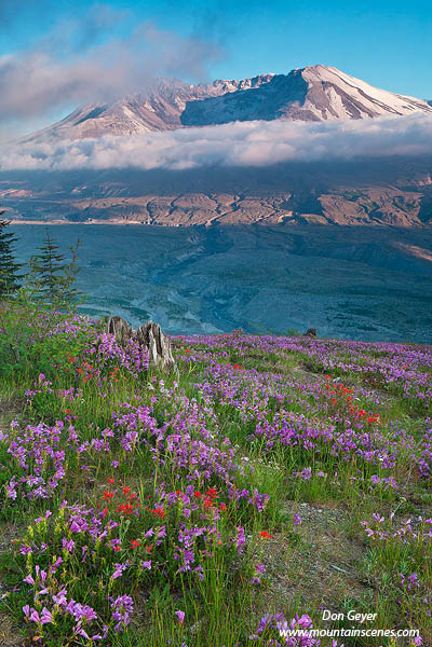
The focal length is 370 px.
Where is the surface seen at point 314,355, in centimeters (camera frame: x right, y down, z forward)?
(382, 123, 1412)

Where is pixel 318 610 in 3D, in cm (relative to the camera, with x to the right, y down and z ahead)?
(78, 220, 279)

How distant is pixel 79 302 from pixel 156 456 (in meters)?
4.41

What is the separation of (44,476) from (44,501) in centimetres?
33

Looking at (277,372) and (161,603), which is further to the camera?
(277,372)

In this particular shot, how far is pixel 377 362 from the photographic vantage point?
1302 cm

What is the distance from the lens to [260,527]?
136 inches

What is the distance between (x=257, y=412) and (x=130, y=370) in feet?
8.64

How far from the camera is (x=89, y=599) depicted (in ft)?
8.54

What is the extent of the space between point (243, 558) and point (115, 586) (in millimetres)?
1057

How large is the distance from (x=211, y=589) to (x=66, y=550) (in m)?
1.10

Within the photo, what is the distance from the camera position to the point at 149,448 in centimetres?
459

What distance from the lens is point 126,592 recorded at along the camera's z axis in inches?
110

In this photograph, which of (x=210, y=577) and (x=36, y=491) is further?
(x=36, y=491)

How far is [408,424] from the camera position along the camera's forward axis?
23.2 feet

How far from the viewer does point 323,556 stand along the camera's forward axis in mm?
3439

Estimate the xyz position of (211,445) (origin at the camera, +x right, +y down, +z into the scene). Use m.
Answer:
(-0.06, 1.57, 4.69)

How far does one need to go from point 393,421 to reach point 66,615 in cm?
698

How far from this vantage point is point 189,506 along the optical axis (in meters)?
3.32

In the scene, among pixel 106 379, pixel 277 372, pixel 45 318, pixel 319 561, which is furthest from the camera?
pixel 277 372

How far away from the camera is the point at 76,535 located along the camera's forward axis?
3.01m

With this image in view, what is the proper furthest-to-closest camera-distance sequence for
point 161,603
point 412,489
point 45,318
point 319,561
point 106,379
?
point 45,318, point 106,379, point 412,489, point 319,561, point 161,603

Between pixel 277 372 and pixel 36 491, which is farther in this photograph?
pixel 277 372
